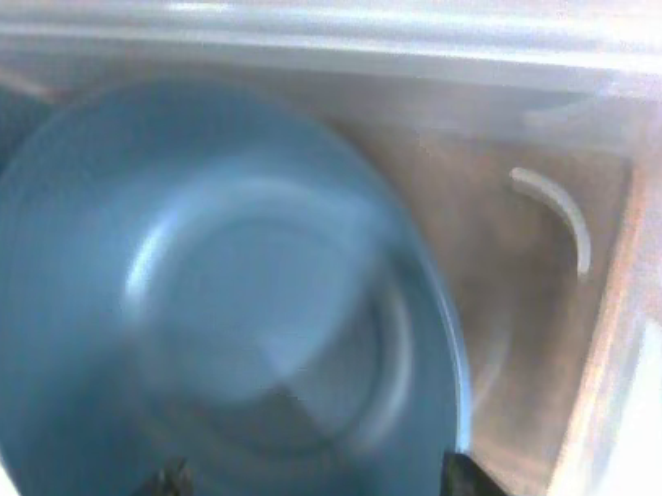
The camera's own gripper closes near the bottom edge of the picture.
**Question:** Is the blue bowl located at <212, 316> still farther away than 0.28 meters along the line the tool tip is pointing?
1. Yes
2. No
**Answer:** 2.

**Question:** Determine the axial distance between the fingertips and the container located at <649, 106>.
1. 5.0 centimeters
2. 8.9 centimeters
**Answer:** 2.

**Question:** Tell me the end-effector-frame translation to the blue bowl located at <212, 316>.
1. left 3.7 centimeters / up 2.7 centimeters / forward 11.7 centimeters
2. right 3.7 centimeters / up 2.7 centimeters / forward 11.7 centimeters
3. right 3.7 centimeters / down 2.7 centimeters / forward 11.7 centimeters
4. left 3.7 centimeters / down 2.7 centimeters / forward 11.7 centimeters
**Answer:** 4.

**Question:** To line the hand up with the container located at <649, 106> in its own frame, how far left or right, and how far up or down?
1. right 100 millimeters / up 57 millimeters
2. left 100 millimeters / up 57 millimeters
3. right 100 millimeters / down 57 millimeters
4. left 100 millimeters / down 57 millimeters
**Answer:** 1.

